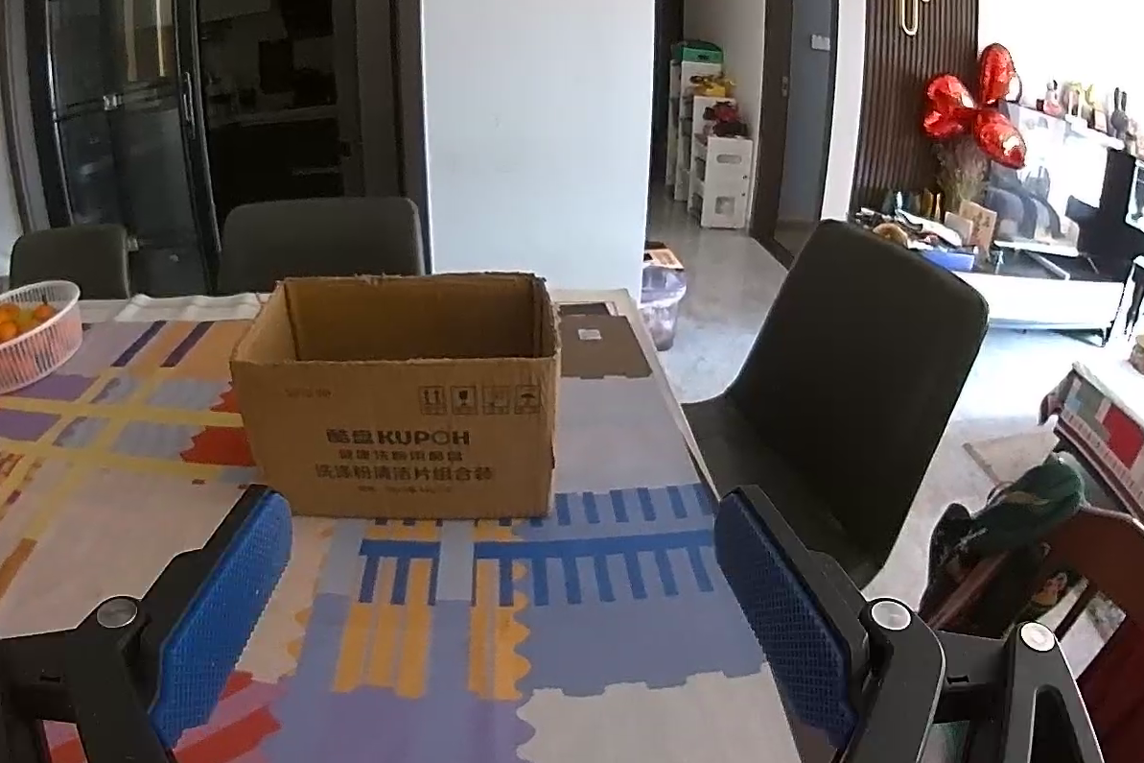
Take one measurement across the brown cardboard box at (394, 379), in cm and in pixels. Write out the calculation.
Real size ≈ 20.3 cm
Opposite edges: (392, 278), (398, 518)
Apparent size = √((398 − 392)² + (518 − 278)²) = 240 px
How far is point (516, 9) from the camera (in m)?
1.343
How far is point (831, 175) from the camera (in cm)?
239.9
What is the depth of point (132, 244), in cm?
179.0
